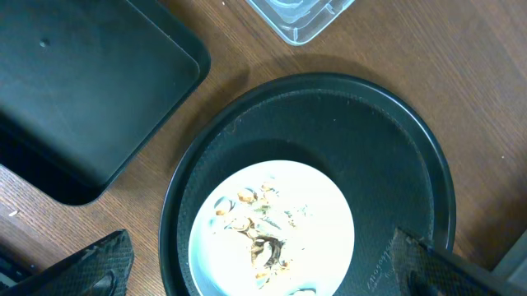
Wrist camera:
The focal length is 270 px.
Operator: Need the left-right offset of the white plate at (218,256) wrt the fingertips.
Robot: left 5.0 centimetres
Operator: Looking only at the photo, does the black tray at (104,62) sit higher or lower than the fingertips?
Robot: higher
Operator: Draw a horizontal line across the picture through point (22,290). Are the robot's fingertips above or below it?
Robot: above
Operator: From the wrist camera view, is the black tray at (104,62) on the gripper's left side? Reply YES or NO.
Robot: YES
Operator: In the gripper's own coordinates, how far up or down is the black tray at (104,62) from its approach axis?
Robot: up 3.3 centimetres
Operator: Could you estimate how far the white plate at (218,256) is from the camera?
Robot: 29.4 centimetres
